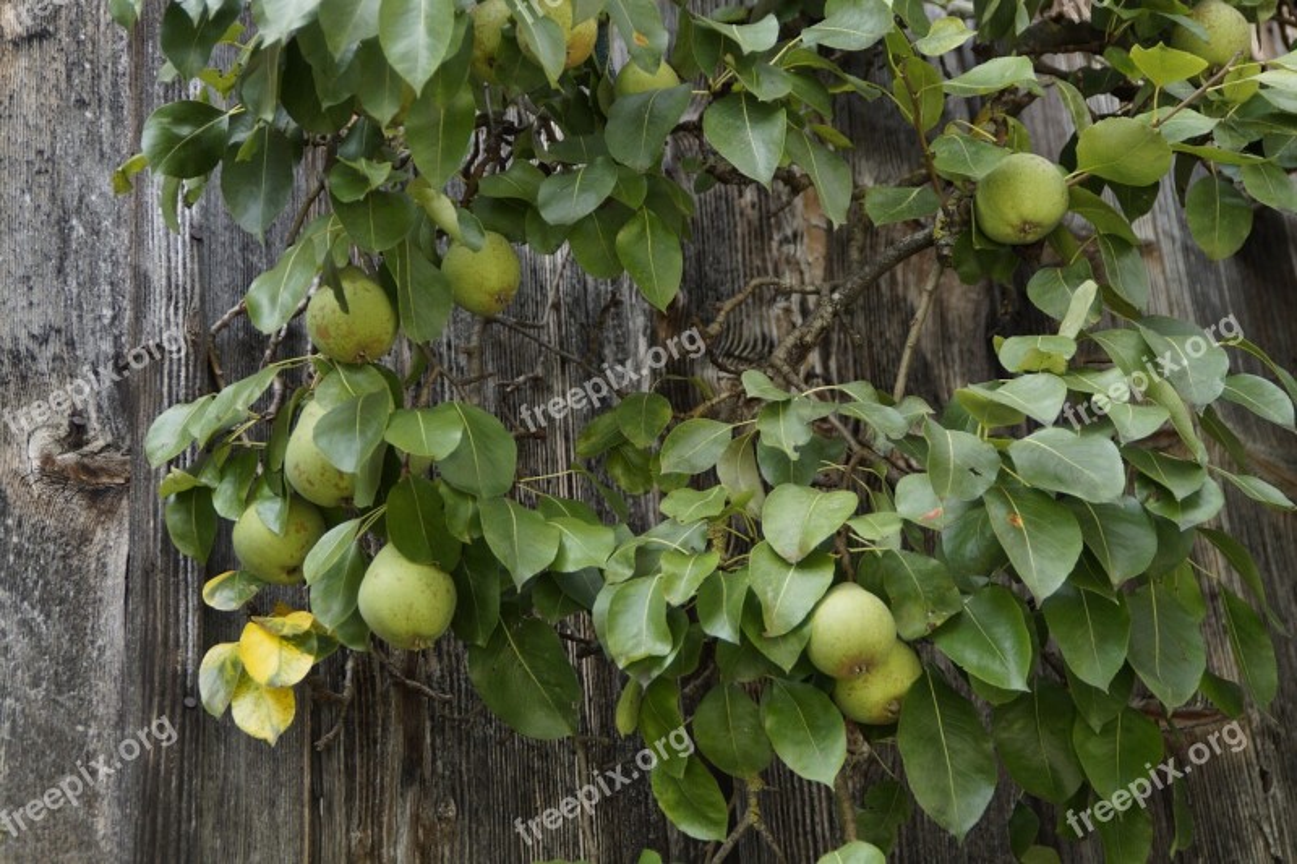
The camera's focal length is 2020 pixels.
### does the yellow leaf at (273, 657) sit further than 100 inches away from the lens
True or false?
False

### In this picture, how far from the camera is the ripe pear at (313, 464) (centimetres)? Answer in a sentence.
The ripe pear at (313, 464) has a depth from the camera of 135.6 centimetres.

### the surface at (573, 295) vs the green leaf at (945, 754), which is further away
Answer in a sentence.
Between the green leaf at (945, 754) and the surface at (573, 295), the one that lies farther from the camera is the surface at (573, 295).

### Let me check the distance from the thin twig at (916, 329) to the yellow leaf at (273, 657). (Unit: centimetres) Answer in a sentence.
From the thin twig at (916, 329) to the yellow leaf at (273, 657) it is 55.9 centimetres.

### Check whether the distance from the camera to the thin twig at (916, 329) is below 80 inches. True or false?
True

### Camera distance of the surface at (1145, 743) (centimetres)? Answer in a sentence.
The range from the camera to the surface at (1145, 743) is 138.9 centimetres.

